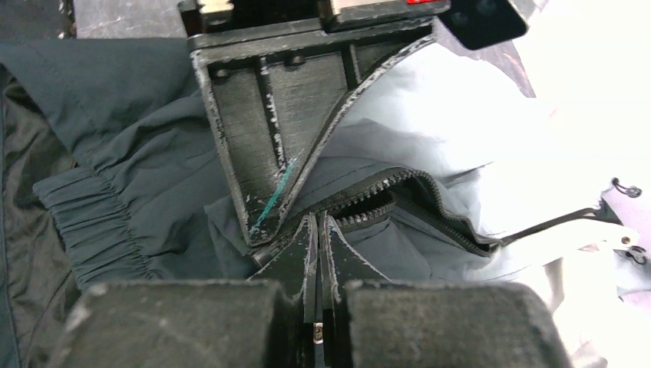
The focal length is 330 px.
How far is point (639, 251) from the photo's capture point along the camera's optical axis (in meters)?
0.48

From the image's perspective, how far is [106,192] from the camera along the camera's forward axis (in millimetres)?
182

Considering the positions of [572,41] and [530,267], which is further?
[572,41]

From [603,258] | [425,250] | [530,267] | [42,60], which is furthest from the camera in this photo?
[603,258]

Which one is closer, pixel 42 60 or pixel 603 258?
pixel 42 60

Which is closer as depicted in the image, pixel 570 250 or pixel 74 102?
pixel 74 102

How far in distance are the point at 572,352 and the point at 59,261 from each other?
1.540 feet

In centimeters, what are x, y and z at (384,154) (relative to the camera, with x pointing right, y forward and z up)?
(5.8, 32.1, 3.0)

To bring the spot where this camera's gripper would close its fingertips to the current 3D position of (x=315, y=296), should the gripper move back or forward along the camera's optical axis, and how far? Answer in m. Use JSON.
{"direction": "back", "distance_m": 0.086}

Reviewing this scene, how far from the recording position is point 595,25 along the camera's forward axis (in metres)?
0.56

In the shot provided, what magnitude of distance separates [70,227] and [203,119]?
0.349 feet

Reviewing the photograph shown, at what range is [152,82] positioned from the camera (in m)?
0.23

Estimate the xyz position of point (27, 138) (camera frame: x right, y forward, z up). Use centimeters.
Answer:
(-18.3, 20.3, 2.9)

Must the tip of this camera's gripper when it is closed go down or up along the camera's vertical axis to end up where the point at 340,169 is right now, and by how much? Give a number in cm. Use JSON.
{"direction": "up", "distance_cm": 2.5}

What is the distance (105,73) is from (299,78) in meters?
0.16

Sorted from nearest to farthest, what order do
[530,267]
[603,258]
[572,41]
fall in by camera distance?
[530,267]
[603,258]
[572,41]

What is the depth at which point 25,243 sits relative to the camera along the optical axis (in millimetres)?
189

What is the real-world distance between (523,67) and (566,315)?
1.571 ft

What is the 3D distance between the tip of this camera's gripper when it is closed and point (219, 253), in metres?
0.05

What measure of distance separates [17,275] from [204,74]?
172 mm

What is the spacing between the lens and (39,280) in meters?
0.19

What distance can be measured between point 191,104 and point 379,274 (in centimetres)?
19.7

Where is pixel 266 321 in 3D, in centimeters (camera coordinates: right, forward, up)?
(-0.6, 3.2, -1.3)

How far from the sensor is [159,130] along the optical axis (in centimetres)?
21.8

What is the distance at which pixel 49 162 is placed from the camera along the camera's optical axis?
0.20 metres

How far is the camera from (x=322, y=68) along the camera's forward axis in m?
0.14

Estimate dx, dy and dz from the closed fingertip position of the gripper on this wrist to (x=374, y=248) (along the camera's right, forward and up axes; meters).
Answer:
(0.029, 0.032, -0.018)
